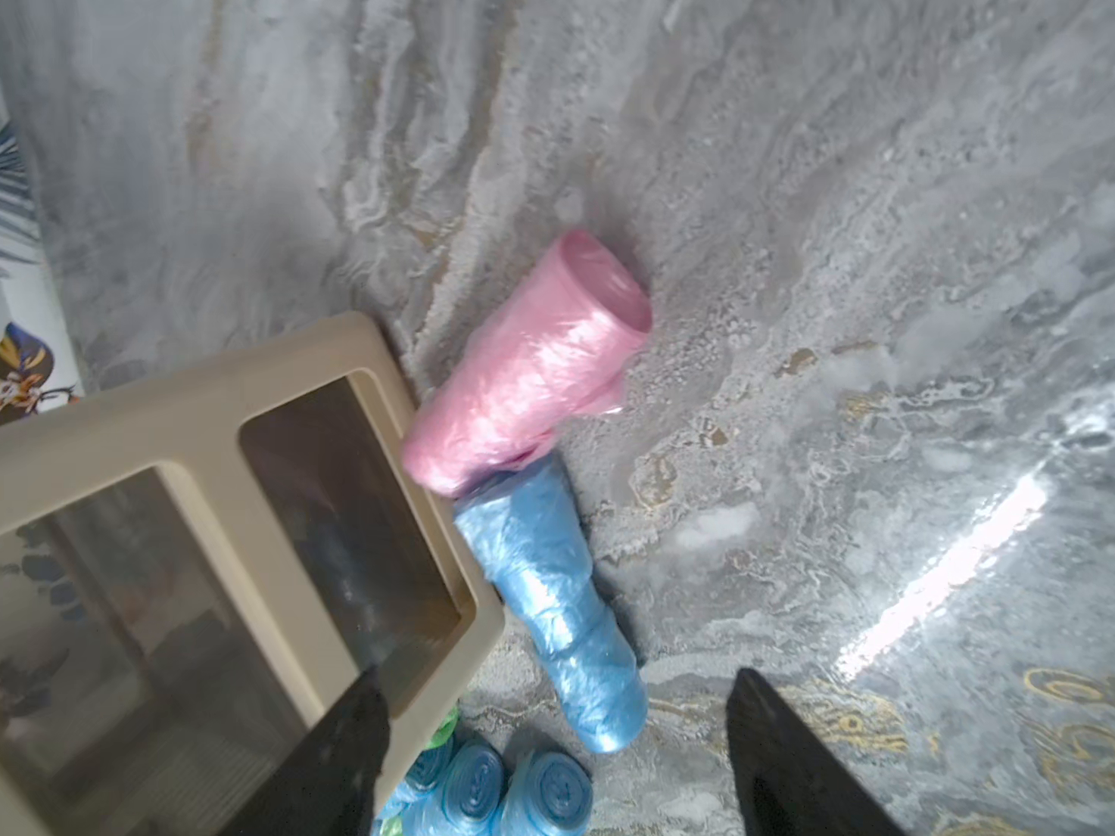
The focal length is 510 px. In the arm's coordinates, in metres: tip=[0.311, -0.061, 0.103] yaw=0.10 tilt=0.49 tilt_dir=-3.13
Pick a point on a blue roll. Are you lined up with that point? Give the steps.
Blue roll: pixel (450, 813)
Where the gripper would land: (701, 459)
Offset right in the image ≈ -0.108 m
Offset up in the image ≈ -0.229 m
Image right, in the arm's axes = (cos(yaw), sin(yaw)) = (cos(0.10), sin(0.10)) = (0.995, 0.100)
Image up, in the arm's axes = (-sin(yaw), cos(yaw)) = (-0.100, 0.995)
Move = offset right × image right + offset up × image up = -0.108 × (0.995, 0.100) + (-0.229) × (-0.100, 0.995) = (-0.085, -0.239) m
Goal = tip + move = (0.311, -0.061) + (-0.085, -0.239) = (0.226, -0.300) m
Distance to move = √((-0.085)² + (-0.239)²) = 0.254 m
Lined up (within 0.02 m)? 0.254 ≥ 0.02, so no
